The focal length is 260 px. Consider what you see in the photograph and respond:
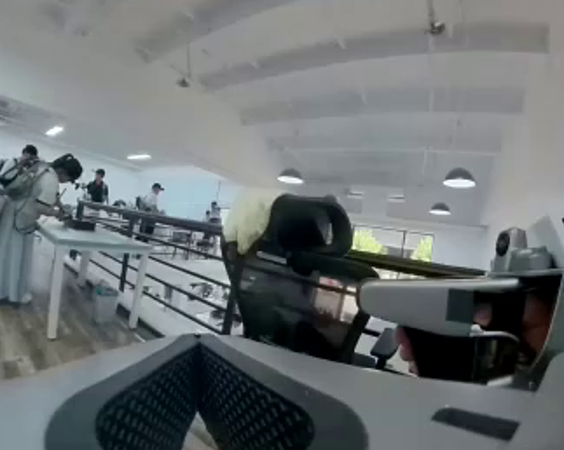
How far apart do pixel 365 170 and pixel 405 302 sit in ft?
20.813

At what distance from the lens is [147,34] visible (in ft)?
9.607

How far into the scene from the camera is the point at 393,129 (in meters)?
5.009

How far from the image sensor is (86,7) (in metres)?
2.111

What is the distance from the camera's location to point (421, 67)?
3.485 meters

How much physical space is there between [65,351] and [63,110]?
3.576 meters

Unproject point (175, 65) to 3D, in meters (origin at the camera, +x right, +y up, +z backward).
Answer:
(-1.587, 2.630, -3.599)

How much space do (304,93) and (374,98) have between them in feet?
4.017

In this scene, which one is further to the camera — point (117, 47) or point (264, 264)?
point (117, 47)

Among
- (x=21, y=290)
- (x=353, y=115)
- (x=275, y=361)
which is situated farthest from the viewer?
(x=353, y=115)

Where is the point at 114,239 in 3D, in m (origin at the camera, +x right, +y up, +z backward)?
(-1.367, -0.145, -1.886)

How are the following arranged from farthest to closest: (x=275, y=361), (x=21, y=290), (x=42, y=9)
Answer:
(x=42, y=9)
(x=21, y=290)
(x=275, y=361)

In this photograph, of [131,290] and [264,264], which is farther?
[131,290]

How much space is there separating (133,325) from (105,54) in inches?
159.04

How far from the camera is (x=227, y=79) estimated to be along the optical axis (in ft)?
13.978

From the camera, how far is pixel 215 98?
16.236 ft

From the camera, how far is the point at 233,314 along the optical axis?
72.27 inches

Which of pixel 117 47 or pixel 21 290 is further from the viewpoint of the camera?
pixel 117 47

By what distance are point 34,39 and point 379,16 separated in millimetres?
4682

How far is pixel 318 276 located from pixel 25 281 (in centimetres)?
242.4

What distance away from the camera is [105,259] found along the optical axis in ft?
9.299

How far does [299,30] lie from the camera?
10.317ft

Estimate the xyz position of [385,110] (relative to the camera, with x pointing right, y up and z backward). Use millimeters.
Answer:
(1883, 1938, -4534)
